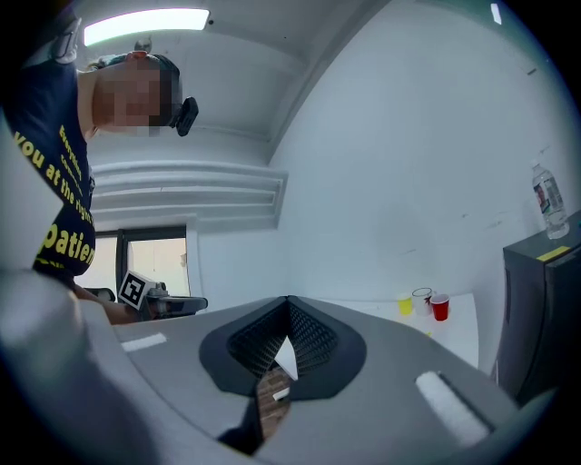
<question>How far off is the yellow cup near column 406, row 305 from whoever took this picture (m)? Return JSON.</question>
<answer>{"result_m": 0.432}</answer>
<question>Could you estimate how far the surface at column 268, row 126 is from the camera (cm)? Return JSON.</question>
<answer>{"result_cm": 198.1}</answer>
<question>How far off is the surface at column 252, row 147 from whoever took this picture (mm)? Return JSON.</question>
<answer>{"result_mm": 1910}</answer>
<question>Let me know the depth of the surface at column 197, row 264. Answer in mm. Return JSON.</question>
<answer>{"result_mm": 1210}</answer>
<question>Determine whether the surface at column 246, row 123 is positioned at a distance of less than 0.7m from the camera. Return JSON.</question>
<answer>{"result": false}</answer>
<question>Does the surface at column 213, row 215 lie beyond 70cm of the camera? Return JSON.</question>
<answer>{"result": true}</answer>
